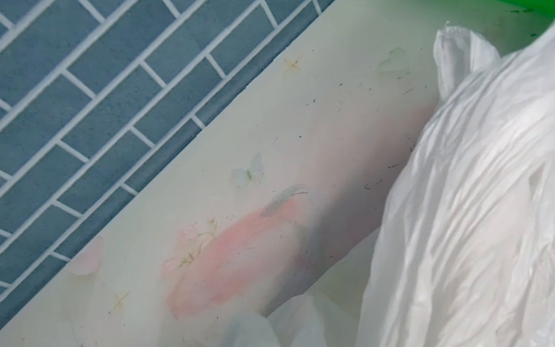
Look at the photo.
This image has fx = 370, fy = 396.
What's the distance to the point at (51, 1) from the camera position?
42.8 cm.

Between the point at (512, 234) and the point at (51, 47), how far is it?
45.8 cm.

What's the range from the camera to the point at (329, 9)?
52.9 cm.

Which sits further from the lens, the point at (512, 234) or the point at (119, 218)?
The point at (119, 218).

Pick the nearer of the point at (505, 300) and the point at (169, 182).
The point at (505, 300).

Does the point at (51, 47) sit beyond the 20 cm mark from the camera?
Yep.

